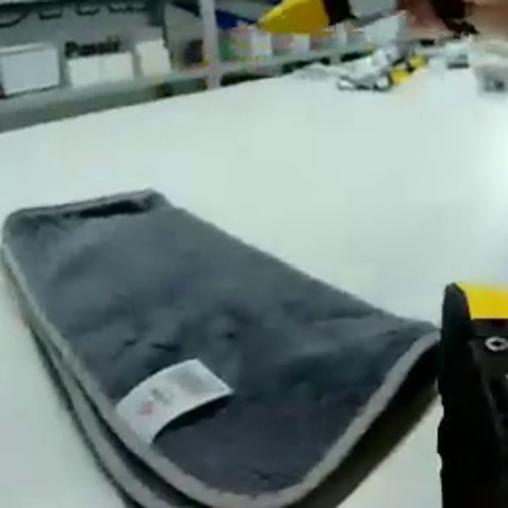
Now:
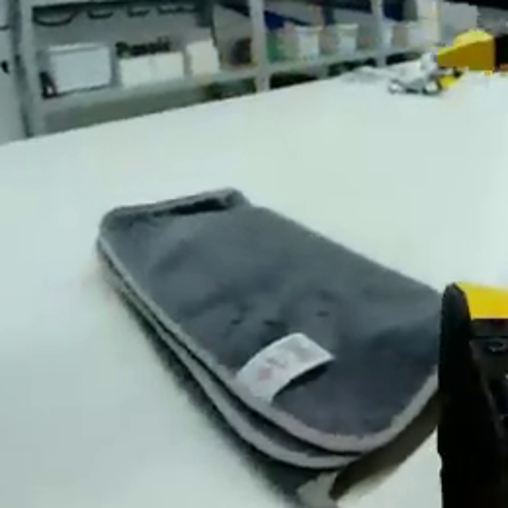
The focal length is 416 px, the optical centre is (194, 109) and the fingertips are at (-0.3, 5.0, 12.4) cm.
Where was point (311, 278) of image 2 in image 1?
[223, 291]
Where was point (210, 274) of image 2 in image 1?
[110, 285]
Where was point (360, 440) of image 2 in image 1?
[254, 500]
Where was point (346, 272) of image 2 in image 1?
[266, 284]
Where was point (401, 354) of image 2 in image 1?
[322, 386]
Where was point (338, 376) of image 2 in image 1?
[239, 413]
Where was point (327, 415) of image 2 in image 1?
[218, 464]
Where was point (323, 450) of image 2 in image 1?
out of view
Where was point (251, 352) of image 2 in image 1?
[135, 381]
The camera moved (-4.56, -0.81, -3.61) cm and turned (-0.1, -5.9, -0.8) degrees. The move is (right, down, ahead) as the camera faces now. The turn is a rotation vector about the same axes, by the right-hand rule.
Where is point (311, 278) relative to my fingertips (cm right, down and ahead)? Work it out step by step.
Match in image 1: (223, 291)
Lens distortion: too large to triangulate
Depth by eye ≈ 29.4 cm
Right of the camera ≈ 9.1 cm
Down from the camera ≈ 13.1 cm
From the fingertips = (right, down, depth) - fingertips = (9.1, 13.1, 29.4) - (-0.3, 5.0, 12.4) = (9.4, 8.1, 17.0) cm
Between the fingers? no
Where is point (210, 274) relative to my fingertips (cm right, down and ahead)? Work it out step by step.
Match in image 1: (110, 285)
Lens distortion: too large to triangulate
Depth by eye ≈ 31.4 cm
Right of the camera ≈ 1.3 cm
Down from the camera ≈ 13.2 cm
From the fingertips = (right, down, depth) - fingertips = (1.3, 13.2, 31.4) - (-0.3, 5.0, 12.4) = (1.6, 8.2, 19.0) cm
Between the fingers? no
